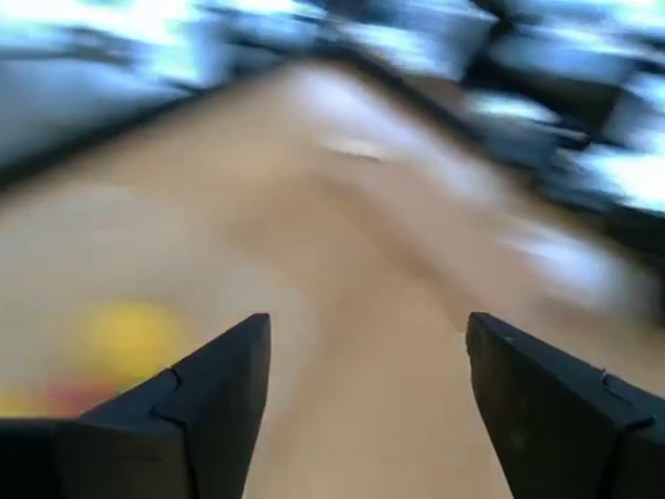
Prompt: From this vantage point, how far off is the surface at [150, 388]? Report lengths in cm. No need to be exact. Return JSON.
Response: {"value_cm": 7}

Prompt: Do you think the surface at [340, 125] or the surface at [520, 86] is closer to the camera? Return JSON.
Response: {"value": "surface at [340, 125]"}

Prompt: i need the depth for the surface at [520, 438]
Report lengths in cm. No need to be exact. Return JSON.
Response: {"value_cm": 8}

Prompt: At what distance from the camera does the surface at [324, 193] appear? Report lengths in cm. No need to be exact. Return JSON.
Response: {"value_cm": 42}

Prompt: Estimate the distance between the camera and the surface at [642, 336]. Report lengths in cm. No need to be exact. Return JSON.
Response: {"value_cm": 49}

Prompt: Can you tell how far the surface at [431, 336] is from the camera? Report lengths in cm. No need to be exact. Return JSON.
Response: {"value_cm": 35}

